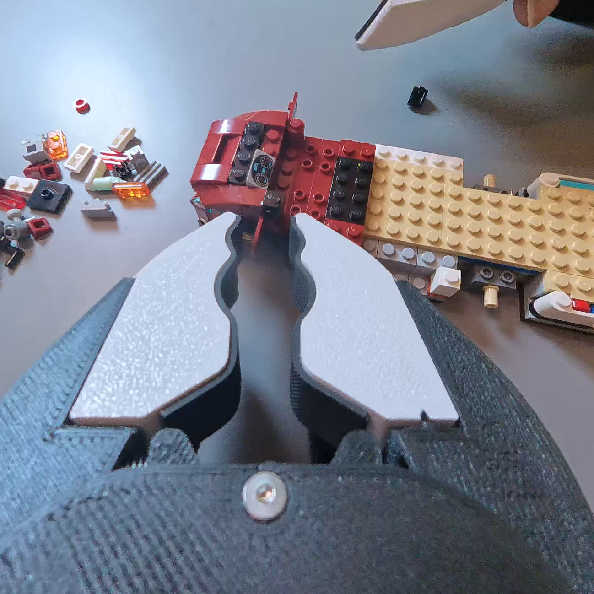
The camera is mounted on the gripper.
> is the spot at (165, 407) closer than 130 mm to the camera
yep
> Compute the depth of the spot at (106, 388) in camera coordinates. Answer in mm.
roughly 68 mm
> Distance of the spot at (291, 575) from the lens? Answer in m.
roughly 0.048 m
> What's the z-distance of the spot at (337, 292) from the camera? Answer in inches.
roughly 3.7 in
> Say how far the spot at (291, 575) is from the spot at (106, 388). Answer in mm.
roughly 42 mm
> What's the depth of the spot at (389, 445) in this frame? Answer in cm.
roughly 6.9 cm
